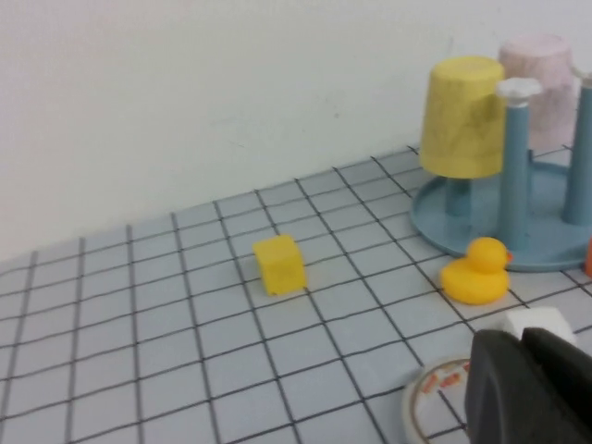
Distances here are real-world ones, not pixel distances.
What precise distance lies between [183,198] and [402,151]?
27.2cm

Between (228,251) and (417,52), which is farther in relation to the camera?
(417,52)

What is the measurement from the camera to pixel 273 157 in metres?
0.65

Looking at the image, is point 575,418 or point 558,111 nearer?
point 575,418

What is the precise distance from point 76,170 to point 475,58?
40.3cm

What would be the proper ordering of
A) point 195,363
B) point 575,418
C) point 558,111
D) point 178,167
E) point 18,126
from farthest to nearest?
point 178,167 > point 18,126 > point 558,111 > point 195,363 > point 575,418

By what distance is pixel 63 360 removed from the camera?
450 millimetres

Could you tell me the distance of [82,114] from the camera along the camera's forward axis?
56.1 centimetres

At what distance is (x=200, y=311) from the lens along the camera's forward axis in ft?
1.57

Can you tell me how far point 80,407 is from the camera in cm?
40.3

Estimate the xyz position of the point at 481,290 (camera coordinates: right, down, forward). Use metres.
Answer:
(0.136, 0.047, 0.418)

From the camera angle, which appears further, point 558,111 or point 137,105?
point 137,105

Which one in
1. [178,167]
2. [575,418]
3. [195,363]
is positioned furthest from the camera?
[178,167]

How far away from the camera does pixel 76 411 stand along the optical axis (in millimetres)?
401

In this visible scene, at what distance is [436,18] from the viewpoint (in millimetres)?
626

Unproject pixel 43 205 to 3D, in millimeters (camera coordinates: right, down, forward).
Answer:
(-266, -23, 594)

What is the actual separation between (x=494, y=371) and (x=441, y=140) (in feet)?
1.31

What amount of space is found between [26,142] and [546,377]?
568 mm

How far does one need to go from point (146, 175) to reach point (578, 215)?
426 mm

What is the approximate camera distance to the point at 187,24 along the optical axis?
1.799ft

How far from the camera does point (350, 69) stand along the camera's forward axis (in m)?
0.62

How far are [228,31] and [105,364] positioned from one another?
336 millimetres

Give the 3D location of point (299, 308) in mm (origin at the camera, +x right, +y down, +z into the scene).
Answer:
(2, 66, 462)
